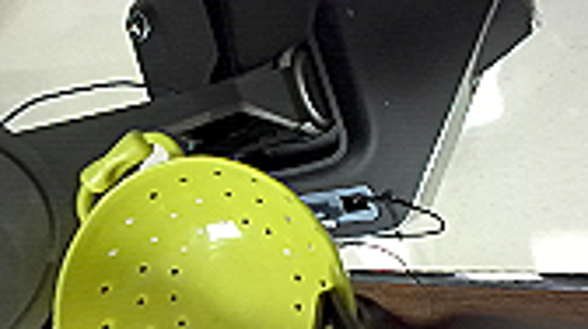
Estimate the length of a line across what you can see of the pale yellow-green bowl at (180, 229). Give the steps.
Actual size ~ 11.2 cm
Opposite edges: (78, 229), (323, 229)
Size in pixels = 323 - 78 = 245 px
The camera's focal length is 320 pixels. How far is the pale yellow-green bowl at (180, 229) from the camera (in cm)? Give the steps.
Depth = focal length * actual size / size in pixels = 320 * 11.2 / 245 = 14.6 cm
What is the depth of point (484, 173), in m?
0.675
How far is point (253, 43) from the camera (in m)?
0.555
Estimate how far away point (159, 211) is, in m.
0.153
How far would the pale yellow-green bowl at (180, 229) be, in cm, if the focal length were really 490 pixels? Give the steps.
Depth = focal length * actual size / size in pixels = 490 * 11.2 / 245 = 22.4 cm
